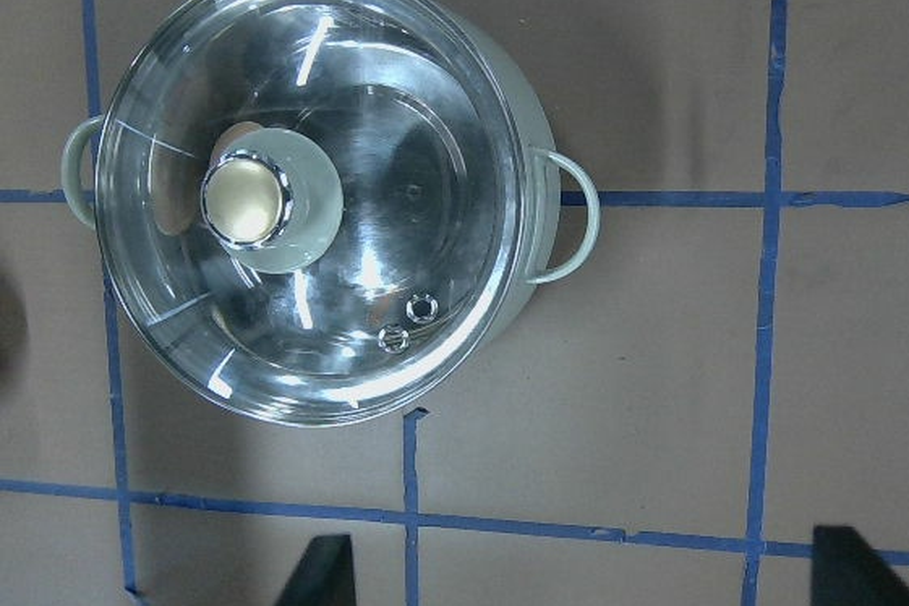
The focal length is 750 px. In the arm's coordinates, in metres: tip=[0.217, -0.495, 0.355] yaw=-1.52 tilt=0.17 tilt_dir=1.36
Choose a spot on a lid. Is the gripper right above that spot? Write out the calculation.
Lid: at (321, 52)
Spot straight below the gripper: (630, 324)
Error right in the picture ≈ -0.185 m
Error up in the picture ≈ 0.178 m
Picture right, in the arm's axes = (cos(yaw), sin(yaw)) = (cos(-1.52), sin(-1.52)) = (0.051, -0.999)
Picture up, in the arm's axes = (-sin(yaw), cos(yaw)) = (0.999, 0.051)
Move = error right × picture right + error up × picture up = -0.185 × (0.051, -0.999) + 0.178 × (0.999, 0.051) = (0.168, 0.194) m
New position = tip + move = (0.217, -0.495) + (0.168, 0.194) = (0.385, -0.301) m
Length of the move = √(0.168² + 0.194²) = 0.257 m
Lined up (within 0.02 m)? 0.257 ≥ 0.02, so no
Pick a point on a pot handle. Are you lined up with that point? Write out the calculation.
Pot handle: at (81, 136)
Spot straight below the gripper: (630, 324)
Error right in the picture ≈ -0.307 m
Error up in the picture ≈ 0.125 m
Picture right, in the arm's axes = (cos(yaw), sin(yaw)) = (cos(-1.52), sin(-1.52)) = (0.051, -0.999)
Picture up, in the arm's axes = (-sin(yaw), cos(yaw)) = (0.999, 0.051)
Move = error right × picture right + error up × picture up = -0.307 × (0.051, -0.999) + 0.125 × (0.999, 0.051) = (0.109, 0.313) m
New position = tip + move = (0.217, -0.495) + (0.109, 0.313) = (0.326, -0.182) m
Length of the move = √(0.109² + 0.313²) = 0.331 m
Lined up (within 0.02 m)? 0.331 ≥ 0.02, so no
